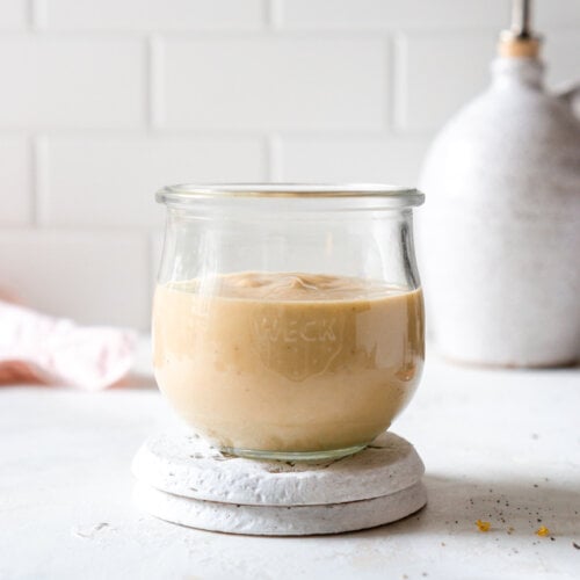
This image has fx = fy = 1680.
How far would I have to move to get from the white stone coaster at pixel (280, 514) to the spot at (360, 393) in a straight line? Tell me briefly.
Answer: It comes to 0.043 m.
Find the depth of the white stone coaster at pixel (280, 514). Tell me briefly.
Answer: 0.498 m or so.
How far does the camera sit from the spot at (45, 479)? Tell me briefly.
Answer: Its depth is about 0.554 m.
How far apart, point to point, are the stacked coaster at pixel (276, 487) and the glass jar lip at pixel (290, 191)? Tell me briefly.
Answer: About 0.088 m.
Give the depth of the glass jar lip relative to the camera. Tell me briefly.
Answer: Around 0.501 m.
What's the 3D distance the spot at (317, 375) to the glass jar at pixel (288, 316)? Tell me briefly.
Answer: I'd say 0.020 m.
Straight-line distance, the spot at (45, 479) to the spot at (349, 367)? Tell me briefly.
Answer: ~0.119 m
